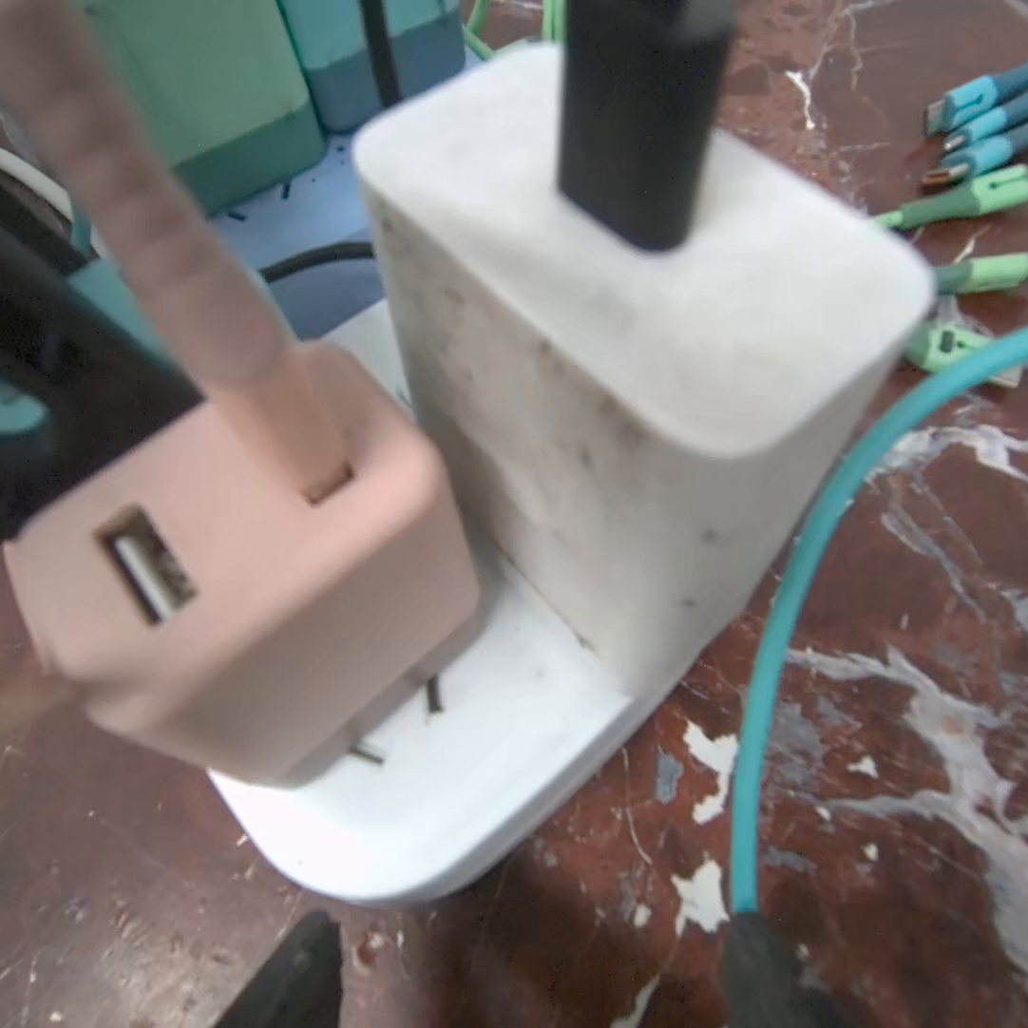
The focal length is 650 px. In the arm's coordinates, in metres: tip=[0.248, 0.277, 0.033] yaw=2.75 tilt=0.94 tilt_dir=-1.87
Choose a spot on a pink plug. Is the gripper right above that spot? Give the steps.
Pink plug: at (245, 591)
Going straight down, the gripper lands at: (534, 938)
Offset right in the picture ≈ -0.019 m
Offset up in the picture ≈ 0.029 m
Picture right, in the arm's axes = (cos(yaw), sin(yaw)) = (cos(2.75), sin(2.75)) = (-0.924, 0.382)
Picture up, in the arm's axes = (-sin(yaw), cos(yaw)) = (-0.382, -0.924)
Move = offset right * picture right + offset up * picture up = -0.019 * (-0.924, 0.382) + 0.029 * (-0.382, -0.924) = (0.006, -0.034) m
Goal = tip + move = (0.248, 0.277) + (0.006, -0.034) = (0.254, 0.243) m
Distance to move = sqrt(0.006^2 + (-0.034)^2) = 0.035 m
Lined up (within 0.02 m)? 0.035 >= 0.02, so no
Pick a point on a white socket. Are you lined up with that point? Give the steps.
White socket: at (473, 790)
Going straight down, the gripper lands at: (534, 938)
Offset right in the picture ≈ -0.005 m
Offset up in the picture ≈ 0.018 m
Picture right, in the arm's axes = (cos(yaw), sin(yaw)) = (cos(2.75), sin(2.75)) = (-0.924, 0.382)
Picture up, in the arm's axes = (-sin(yaw), cos(yaw)) = (-0.382, -0.924)
Move = offset right * picture right + offset up * picture up = -0.005 * (-0.924, 0.382) + 0.018 * (-0.382, -0.924) = (-0.002, -0.019) m
Goal = tip + move = (0.248, 0.277) + (-0.002, -0.019) = (0.246, 0.258) m
Distance to move = sqrt((-0.002)^2 + (-0.019)^2) = 0.019 m
Lined up (within 0.02 m)? 0.019 < 0.02, so yes
